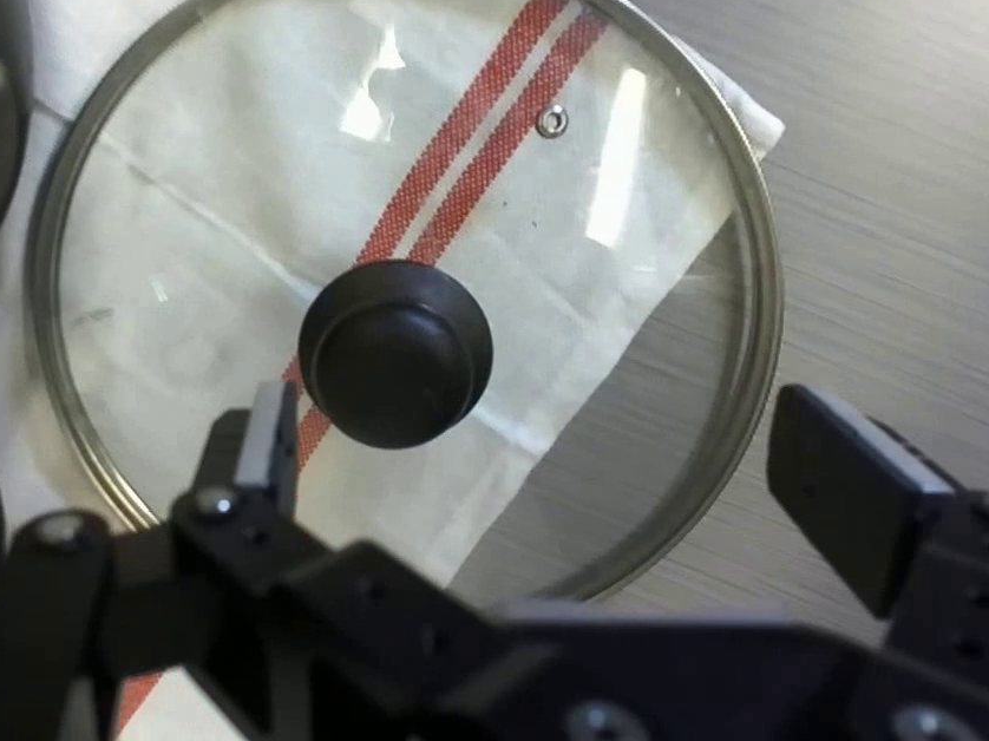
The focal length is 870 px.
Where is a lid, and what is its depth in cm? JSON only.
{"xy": [405, 202], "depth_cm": 28.9}
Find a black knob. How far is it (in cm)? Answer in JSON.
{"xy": [394, 338], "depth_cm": 23.8}
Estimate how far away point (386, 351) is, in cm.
23.9
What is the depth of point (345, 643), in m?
0.09
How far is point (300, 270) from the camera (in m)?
0.30
